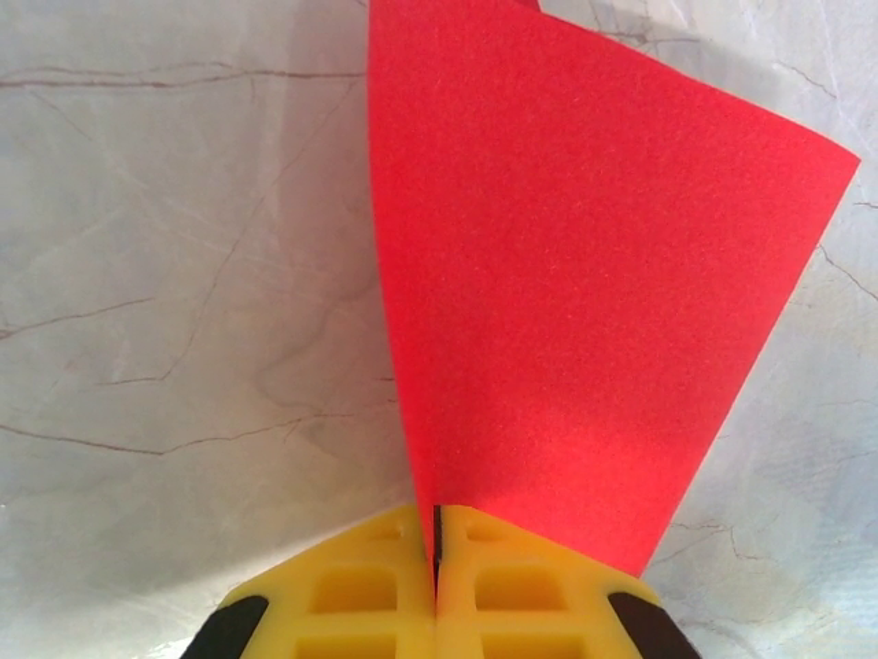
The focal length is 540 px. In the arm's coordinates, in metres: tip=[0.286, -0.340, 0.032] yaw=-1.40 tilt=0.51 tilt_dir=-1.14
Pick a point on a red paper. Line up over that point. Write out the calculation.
Red paper: at (598, 223)
Where the gripper would land: (403, 495)
Error right in the image ≈ 0.039 m
Error up in the image ≈ 0.050 m
Image right, in the arm's axes = (cos(yaw), sin(yaw)) = (cos(-1.40), sin(-1.40)) = (0.170, -0.985)
Image up, in the arm's axes = (-sin(yaw), cos(yaw)) = (0.985, 0.170)
Move = error right * image right + error up * image up = 0.039 * (0.170, -0.985) + 0.050 * (0.985, 0.170) = (0.056, -0.030) m
Target = tip + move = (0.286, -0.340) + (0.056, -0.030) = (0.342, -0.370) m
Distance to move = sqrt(0.056^2 + (-0.030)^2) = 0.064 m
Already lined up (within 0.02 m)? 0.064 >= 0.02, so no
